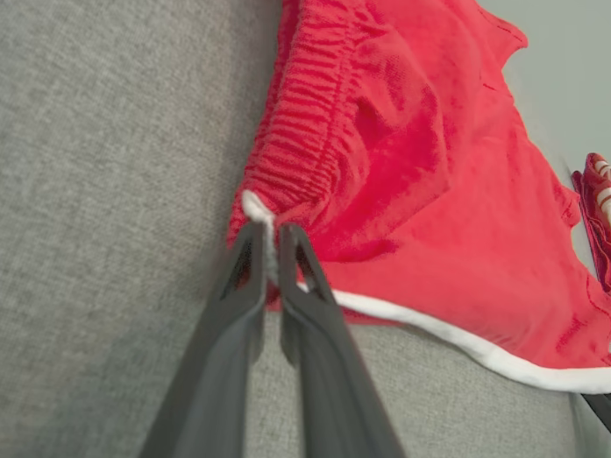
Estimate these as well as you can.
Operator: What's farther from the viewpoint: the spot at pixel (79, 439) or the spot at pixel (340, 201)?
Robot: the spot at pixel (340, 201)
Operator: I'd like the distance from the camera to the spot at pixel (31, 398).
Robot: 7.0cm
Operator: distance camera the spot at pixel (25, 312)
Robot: 7.1cm
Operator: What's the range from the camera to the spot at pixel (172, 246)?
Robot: 9.4cm
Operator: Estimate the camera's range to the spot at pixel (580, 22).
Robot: 73.0cm
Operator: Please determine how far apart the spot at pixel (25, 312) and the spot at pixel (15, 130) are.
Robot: 3.4cm
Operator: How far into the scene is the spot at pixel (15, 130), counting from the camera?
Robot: 7.3cm
